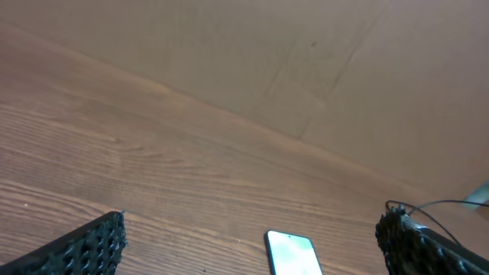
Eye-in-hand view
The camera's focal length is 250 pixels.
How far forward along the approach axis does the phone located at (293, 259) sit relative to the gripper's fingertips in cm? Digits only.
=> 15.1
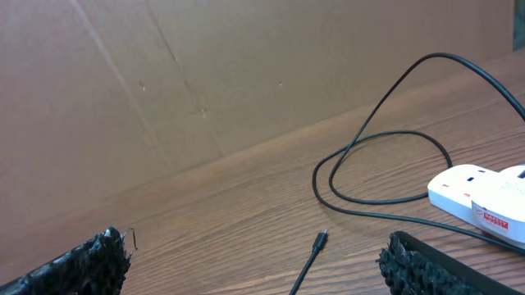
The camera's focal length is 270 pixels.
How far forward along the approach axis does the white adapter located at (478, 193) sit relative to the gripper's fingertips in cm? Digits only.
=> 13.7
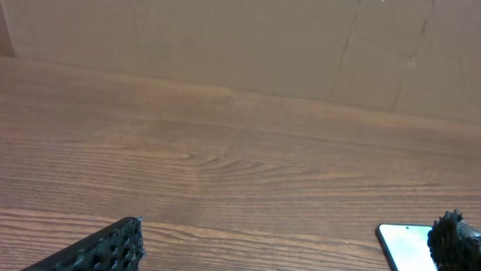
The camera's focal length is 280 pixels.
How far forward along the approach axis does the phone located at (403, 238) sit relative to the gripper's fingertips in cm? Digits only.
=> 15.9
